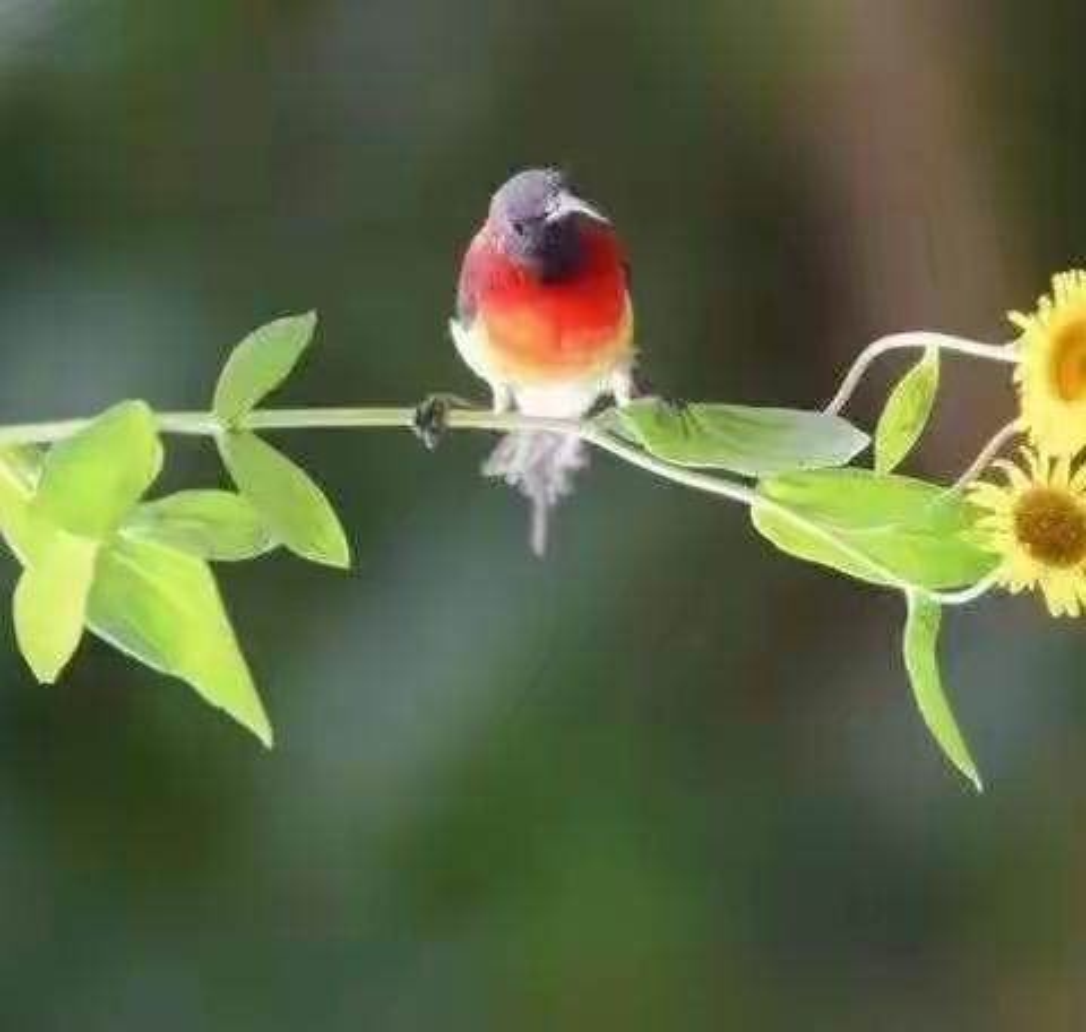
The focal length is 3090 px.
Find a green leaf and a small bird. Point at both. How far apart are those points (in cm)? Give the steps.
Green leaf: at (740, 435), depth ≈ 61.9 cm
Small bird: at (546, 329), depth ≈ 66.3 cm
Gap across the image ≈ 4.6 cm
Depth gap = 66.3 - 61.9 = 4.4 cm
Distance = √(gap across the image² + depth gap²) = √(4.6² + 4.4²) = 6.4 cm
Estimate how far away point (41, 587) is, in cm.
59.9
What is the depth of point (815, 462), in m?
0.62
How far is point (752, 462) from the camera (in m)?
0.61
